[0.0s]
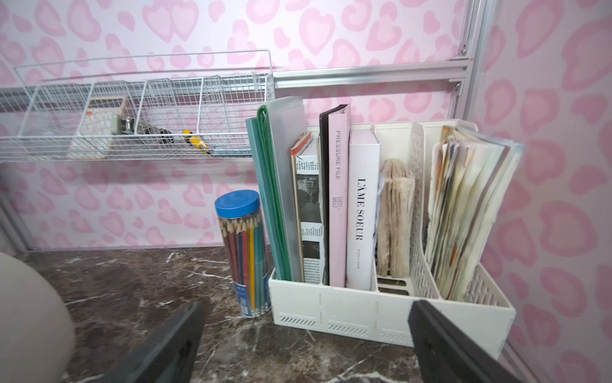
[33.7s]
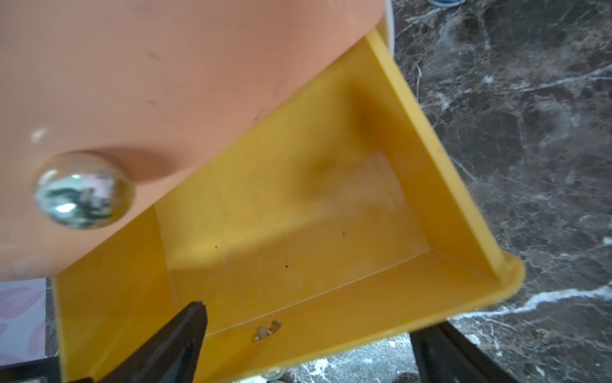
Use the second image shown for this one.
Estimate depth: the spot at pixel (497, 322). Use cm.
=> 20.2
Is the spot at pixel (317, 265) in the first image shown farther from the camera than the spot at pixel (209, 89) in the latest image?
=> yes
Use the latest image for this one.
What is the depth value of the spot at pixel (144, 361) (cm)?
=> 6.3
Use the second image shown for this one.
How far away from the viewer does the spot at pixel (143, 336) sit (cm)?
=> 14.0
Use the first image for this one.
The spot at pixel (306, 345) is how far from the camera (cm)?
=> 33.4
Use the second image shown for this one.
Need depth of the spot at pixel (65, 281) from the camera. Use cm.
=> 11.4
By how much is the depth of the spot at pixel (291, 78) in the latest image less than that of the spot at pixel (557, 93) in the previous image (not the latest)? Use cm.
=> 22.3
